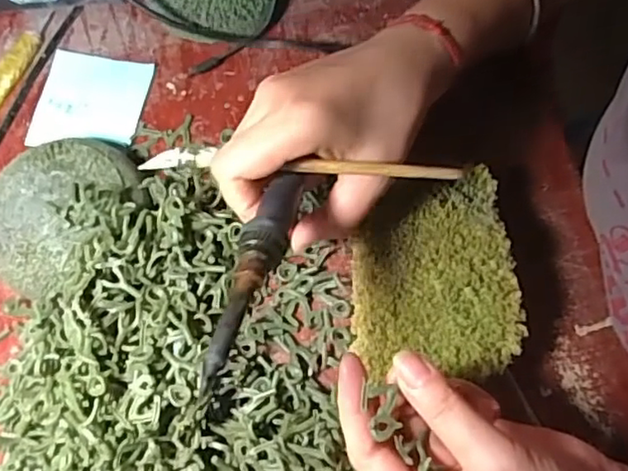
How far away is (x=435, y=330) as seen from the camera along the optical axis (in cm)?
33.7

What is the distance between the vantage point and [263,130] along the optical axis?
28.3cm

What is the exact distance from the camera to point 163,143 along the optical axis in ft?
1.41

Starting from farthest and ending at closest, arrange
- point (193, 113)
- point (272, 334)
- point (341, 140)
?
point (193, 113)
point (272, 334)
point (341, 140)

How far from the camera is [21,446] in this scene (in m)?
0.34

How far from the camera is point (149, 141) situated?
42.8 cm

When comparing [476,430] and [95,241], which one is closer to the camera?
[476,430]

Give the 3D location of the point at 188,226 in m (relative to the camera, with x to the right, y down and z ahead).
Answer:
(-0.075, -0.005, 0.368)

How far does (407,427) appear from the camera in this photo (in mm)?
314

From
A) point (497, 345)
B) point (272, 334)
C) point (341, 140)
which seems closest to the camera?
point (341, 140)

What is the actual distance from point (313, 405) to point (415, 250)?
0.346ft

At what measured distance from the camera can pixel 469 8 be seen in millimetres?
320

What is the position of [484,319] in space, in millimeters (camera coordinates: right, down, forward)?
(94, 46, 338)

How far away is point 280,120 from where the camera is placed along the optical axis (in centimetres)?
28.0

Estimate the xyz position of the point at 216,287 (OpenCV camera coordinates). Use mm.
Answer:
(-59, 31, 368)

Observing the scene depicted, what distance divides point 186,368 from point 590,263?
0.25 metres

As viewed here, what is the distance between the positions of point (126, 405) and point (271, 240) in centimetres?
13.1

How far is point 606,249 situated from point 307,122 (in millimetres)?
156

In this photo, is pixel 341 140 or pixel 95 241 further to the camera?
pixel 95 241

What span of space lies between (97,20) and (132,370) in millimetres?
285

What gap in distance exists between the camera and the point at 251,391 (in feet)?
1.16

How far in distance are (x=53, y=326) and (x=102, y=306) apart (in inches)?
1.92

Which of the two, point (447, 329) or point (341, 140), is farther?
point (447, 329)
